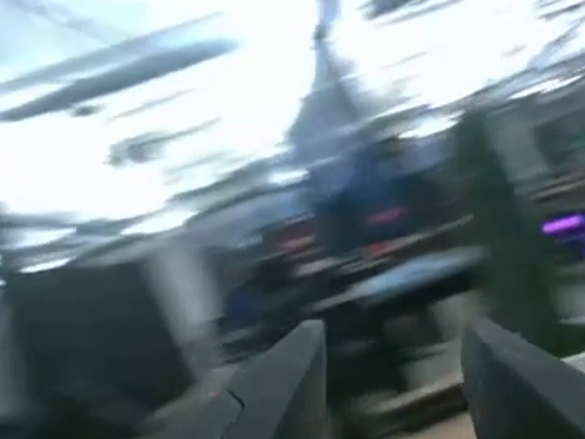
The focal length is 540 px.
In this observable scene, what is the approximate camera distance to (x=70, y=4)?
9.612 feet

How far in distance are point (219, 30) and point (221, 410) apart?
3.10 meters

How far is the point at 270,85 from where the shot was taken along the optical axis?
2.93 m

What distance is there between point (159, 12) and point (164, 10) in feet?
0.09

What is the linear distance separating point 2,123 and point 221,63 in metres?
1.12

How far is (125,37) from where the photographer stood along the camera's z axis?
115.18 inches

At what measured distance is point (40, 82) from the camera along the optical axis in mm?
2879

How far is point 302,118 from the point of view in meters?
2.86

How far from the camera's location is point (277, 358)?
85mm

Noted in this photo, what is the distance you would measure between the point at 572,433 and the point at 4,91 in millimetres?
3210

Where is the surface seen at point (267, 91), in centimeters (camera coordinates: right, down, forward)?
(-12.2, -67.5, 292.3)

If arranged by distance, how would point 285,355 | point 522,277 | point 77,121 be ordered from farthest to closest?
point 77,121
point 522,277
point 285,355

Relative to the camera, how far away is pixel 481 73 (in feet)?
9.26

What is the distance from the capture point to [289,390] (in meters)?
0.07

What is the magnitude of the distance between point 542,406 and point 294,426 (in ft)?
0.11

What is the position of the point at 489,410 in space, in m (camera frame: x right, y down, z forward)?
(0.033, 0.032, 0.085)

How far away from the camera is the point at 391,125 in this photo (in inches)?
110.54

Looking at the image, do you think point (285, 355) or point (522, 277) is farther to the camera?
point (522, 277)

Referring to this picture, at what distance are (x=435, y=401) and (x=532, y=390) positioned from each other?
0.78 m

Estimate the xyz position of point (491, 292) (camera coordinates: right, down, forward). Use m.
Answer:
(0.178, 0.065, 0.462)

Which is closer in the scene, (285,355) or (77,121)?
(285,355)

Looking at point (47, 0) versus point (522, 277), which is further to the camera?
point (47, 0)

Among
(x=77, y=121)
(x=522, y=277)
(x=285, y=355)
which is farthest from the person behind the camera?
(x=77, y=121)
